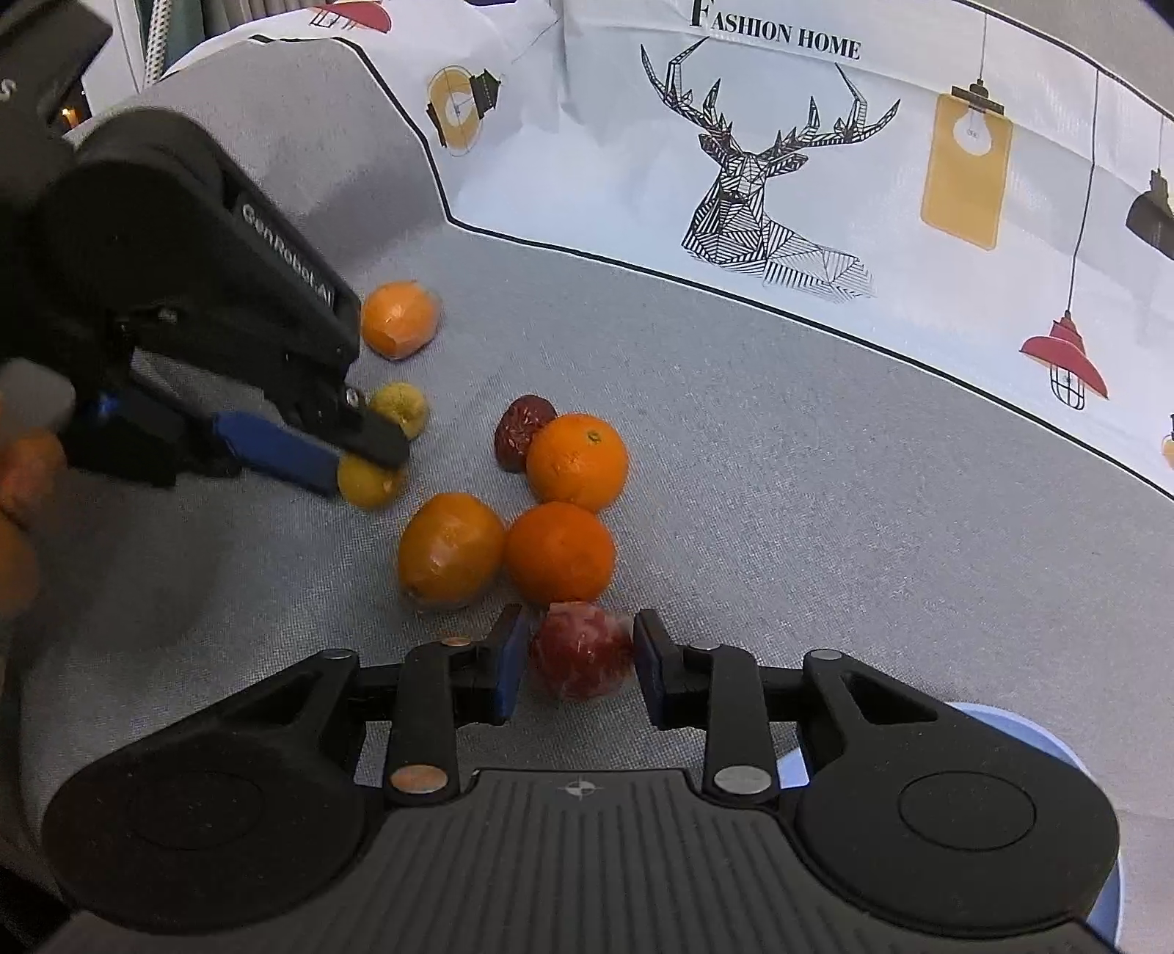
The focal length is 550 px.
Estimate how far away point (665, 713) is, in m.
0.097
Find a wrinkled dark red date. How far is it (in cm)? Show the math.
Location: (532, 412)
Edge pixels: (500, 465), (540, 397)
Span in the image = √((540 - 500)² + (465 - 397)²) = 79 px
Actual span ≈ 3.2 cm
Depth = focal length × actual span / span in the image = 550 × 3.2 / 79 = 22.3 cm
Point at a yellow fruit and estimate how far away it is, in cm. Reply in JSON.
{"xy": [397, 398], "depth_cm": 21.9}
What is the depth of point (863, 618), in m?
0.182
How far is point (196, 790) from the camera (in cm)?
4.5
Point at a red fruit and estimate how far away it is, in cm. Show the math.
Location: (580, 650)
Edge pixels: (581, 602), (581, 700)
Span in the image = 700 - 602 = 98 px
Actual span ≈ 2.6 cm
Depth = focal length × actual span / span in the image = 550 × 2.6 / 98 = 14.6 cm
